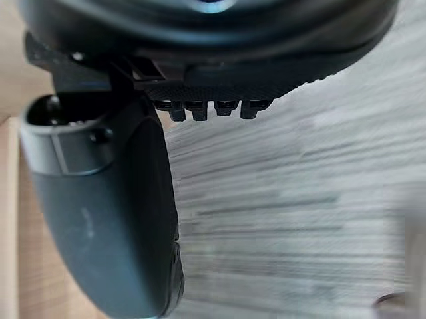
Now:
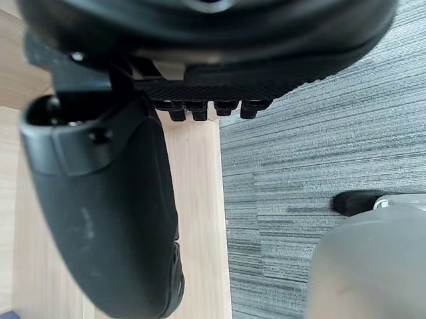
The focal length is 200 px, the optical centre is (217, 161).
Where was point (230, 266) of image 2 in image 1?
hidden
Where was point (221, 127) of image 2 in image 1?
hidden
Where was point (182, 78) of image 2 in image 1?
on the gripper
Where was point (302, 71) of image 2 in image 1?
on the gripper
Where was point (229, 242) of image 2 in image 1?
hidden
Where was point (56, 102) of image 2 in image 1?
on the gripper
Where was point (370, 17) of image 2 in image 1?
on the gripper
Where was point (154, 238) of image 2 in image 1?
on the gripper
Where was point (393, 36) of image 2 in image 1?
hidden
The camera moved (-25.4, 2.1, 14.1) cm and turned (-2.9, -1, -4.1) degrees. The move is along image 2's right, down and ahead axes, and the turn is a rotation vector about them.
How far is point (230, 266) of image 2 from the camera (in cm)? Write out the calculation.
Match in image 1: hidden, so can't triangulate
Depth ≈ 64.0 cm
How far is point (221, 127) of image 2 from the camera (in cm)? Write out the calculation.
Match in image 1: hidden, so can't triangulate
Depth ≈ 71.5 cm
